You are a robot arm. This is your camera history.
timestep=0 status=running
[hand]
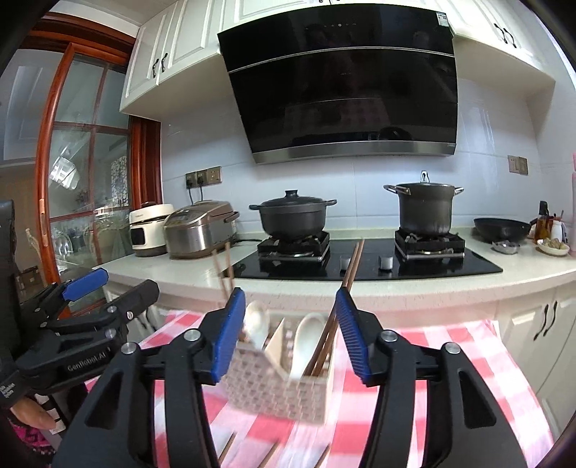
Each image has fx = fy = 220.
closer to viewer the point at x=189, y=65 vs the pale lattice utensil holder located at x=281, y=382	pale lattice utensil holder located at x=281, y=382
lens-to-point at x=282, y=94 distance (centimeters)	73.4
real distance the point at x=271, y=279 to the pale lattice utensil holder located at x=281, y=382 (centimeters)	35.6
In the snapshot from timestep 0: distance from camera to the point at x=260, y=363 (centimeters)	21.5
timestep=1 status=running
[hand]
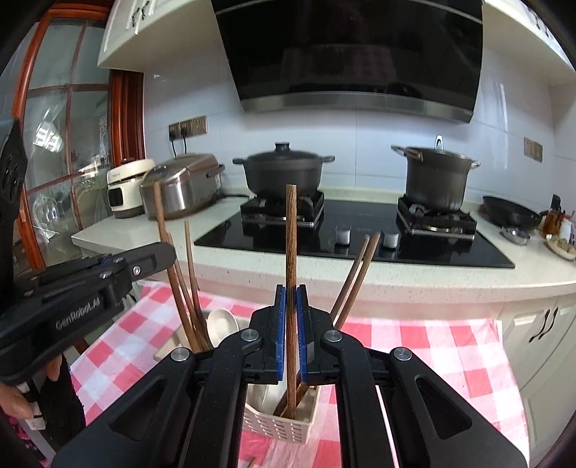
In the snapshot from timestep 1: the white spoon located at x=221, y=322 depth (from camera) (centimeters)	20.6
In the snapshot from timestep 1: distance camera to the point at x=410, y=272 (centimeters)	36.6
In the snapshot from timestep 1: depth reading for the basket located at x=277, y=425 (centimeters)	15.8
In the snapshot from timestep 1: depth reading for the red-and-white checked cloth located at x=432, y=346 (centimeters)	30.2
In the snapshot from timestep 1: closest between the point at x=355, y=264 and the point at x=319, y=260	point at x=355, y=264
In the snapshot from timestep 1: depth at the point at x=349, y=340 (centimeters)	7.8
